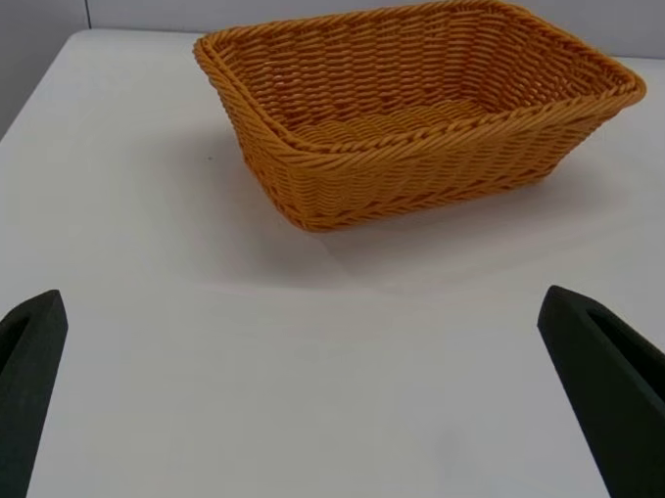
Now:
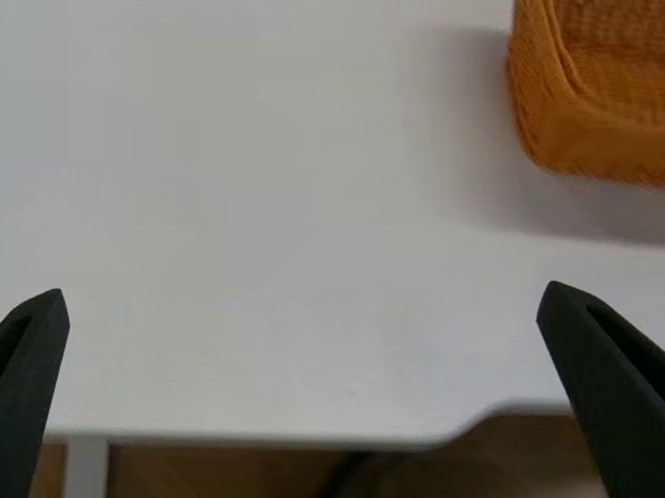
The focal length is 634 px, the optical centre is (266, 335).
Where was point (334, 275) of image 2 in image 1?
[461, 413]
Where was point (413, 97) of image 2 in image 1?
[524, 241]
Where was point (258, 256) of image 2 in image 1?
[375, 394]
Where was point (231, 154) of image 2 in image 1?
[341, 296]
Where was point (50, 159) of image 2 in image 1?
[163, 304]
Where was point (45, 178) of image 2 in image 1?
[157, 320]
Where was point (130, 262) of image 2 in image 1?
[240, 399]
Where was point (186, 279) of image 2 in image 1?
[299, 417]
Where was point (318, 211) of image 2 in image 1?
[437, 349]
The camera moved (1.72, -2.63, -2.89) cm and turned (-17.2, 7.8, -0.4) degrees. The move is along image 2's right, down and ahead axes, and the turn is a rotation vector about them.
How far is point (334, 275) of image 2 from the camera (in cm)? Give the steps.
Match in image 1: (461, 413)
Lens distortion: small
Without the rotation = (461, 413) rotated by (17.2, -7.8, 0.4) degrees = (371, 222)
Disparity in y = 222 - 275 = -53 px
Pixels from centre = 222 - 335 = -113 px
Depth = (focal length · move down - pixels from centre · move ahead) / disparity = (634 · (-2.63) - (-113) · (-2.89)) / (-53) = (-1667.42 - 326.57) / (-53) = -1993.99 / (-53) = 37.6 cm
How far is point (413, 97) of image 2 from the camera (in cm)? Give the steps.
Match in image 1: (524, 241)
Lens distortion: small
Without the rotation = (524, 241) rotated by (17.2, -7.8, 0.4) degrees = (448, 42)
Disparity in y = 42 - 97 = -55 px
Pixels from centre = 42 - 335 = -293 px
Depth = (focal length · move down - pixels from centre · move ahead) / disparity = (634 · (-2.63) - (-293) · (-2.89)) / (-55) = (-1667.42 - 846.77) / (-55) = -2514.19 / (-55) = 45.7 cm
